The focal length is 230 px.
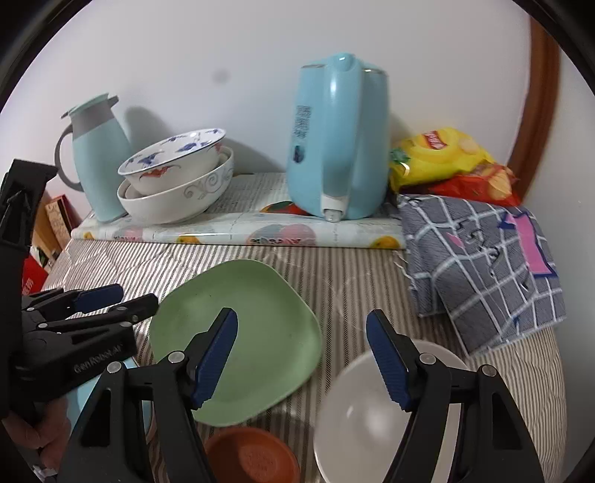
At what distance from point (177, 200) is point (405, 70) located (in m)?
0.402

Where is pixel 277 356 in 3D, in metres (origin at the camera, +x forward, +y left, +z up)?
(0.190, 0.022, -0.093)

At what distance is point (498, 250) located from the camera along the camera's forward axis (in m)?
0.204

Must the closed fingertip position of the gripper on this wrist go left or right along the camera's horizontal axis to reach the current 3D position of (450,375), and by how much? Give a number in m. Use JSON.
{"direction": "right", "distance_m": 0.052}

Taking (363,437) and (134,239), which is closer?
(363,437)

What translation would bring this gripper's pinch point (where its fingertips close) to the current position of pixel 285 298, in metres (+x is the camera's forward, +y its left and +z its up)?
(0.079, 0.016, -0.006)

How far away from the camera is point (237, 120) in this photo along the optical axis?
34.3 centimetres

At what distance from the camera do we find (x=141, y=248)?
280 millimetres

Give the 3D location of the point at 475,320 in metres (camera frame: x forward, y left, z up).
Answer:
(0.148, -0.147, -0.057)

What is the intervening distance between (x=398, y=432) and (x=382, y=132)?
312 mm

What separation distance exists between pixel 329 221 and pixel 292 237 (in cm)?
4.8

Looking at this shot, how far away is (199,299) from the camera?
0.713 ft

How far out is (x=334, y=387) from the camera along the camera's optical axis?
0.118m

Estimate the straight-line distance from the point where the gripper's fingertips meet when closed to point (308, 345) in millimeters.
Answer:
76

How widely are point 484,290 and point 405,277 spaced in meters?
0.097

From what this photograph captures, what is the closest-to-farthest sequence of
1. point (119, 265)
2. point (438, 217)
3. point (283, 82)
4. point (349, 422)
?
1. point (349, 422)
2. point (438, 217)
3. point (119, 265)
4. point (283, 82)

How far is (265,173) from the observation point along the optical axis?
0.407 metres

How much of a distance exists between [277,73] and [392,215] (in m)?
0.287

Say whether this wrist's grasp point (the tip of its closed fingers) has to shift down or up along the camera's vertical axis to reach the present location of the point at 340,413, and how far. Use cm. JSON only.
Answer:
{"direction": "down", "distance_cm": 6.7}

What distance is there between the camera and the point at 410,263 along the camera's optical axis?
0.760ft

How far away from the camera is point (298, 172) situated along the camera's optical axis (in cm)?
27.9

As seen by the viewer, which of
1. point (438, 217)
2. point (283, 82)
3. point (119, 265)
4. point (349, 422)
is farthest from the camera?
point (283, 82)

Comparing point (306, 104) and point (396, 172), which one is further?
point (396, 172)

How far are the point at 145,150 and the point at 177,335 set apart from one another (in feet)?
1.072

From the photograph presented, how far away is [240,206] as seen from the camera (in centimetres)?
33.7

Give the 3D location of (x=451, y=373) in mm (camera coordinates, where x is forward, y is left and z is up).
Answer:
(66, -58, -47)

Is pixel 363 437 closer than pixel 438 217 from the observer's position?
Yes
